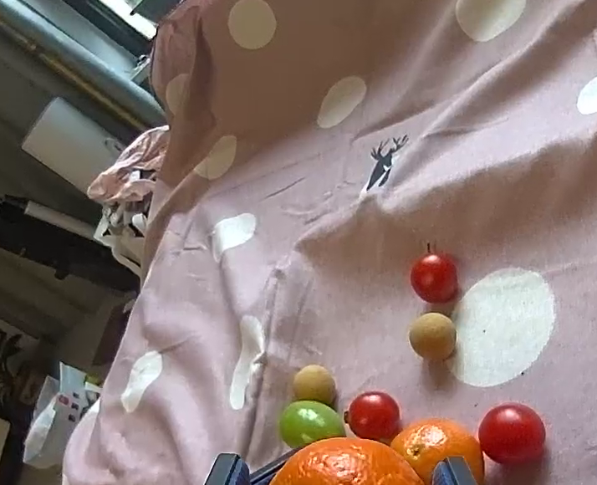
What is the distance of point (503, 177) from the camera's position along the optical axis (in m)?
0.282

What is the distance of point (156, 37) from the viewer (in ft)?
2.168

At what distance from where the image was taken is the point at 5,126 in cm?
129.3

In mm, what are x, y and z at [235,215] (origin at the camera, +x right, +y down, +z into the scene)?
(-69, -31, 562)

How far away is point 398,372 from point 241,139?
44.4 centimetres

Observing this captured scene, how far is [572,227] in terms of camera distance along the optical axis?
251 millimetres

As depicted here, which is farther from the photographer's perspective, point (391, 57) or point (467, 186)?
point (391, 57)

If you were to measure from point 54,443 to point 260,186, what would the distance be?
0.764 m

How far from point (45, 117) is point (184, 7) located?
629 millimetres

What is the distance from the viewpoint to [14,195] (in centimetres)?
141.8

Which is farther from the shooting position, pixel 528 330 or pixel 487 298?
pixel 487 298

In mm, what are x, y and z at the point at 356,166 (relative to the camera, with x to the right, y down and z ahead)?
(50, -68, 454)

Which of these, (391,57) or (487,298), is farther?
(391,57)

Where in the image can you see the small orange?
(438,446)

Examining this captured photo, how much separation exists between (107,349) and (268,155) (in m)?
1.327

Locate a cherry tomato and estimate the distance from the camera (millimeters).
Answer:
[511,434], 194 millimeters

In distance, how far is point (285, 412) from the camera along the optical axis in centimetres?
29.1

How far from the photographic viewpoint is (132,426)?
466 millimetres

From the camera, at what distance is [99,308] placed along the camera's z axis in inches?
77.68
